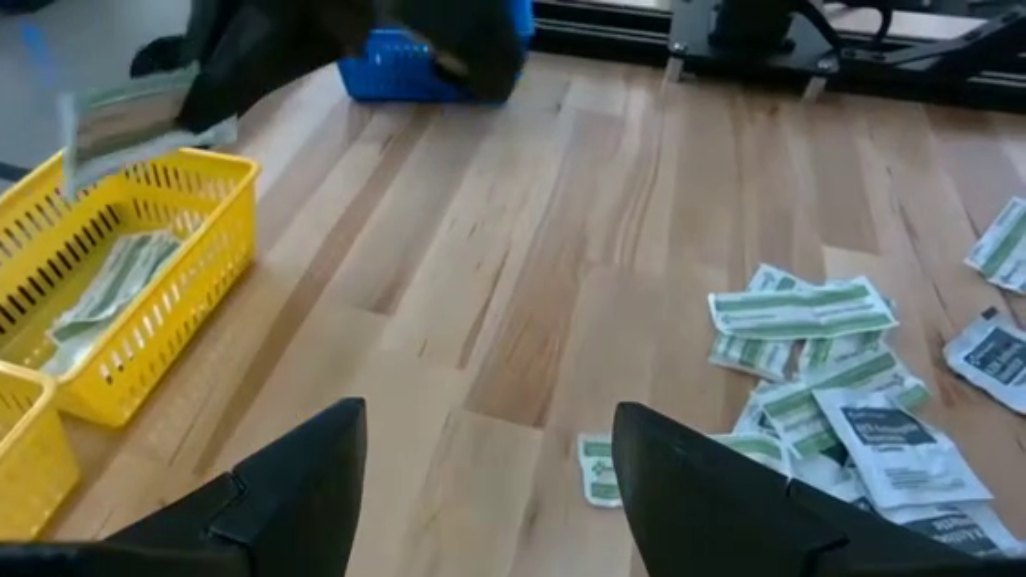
What is the distance between the green-white strip packet near (756, 356) and the thin white packet near (913, 468), measured point to point? No need to be exact. Reply in plain English. A string stretched from the green-white strip packet near (756, 356) to the thin white packet near (913, 468) would measure 3 inches.
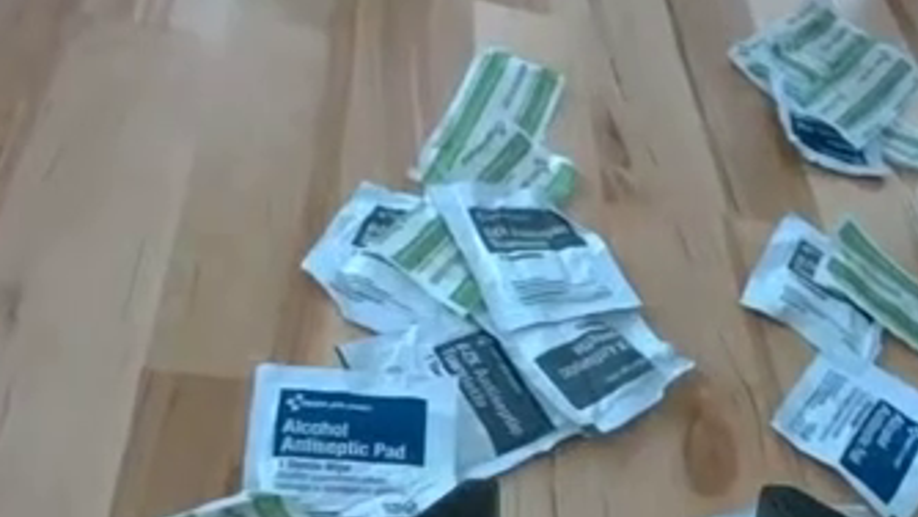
What is the distance between the blue label near (336, 427) and the white pad packet near (867, 427), measured point to point? No need to be exact. Reply in plain English. A string stretched from the blue label near (336, 427) to the white pad packet near (867, 427) would measure 6 inches.
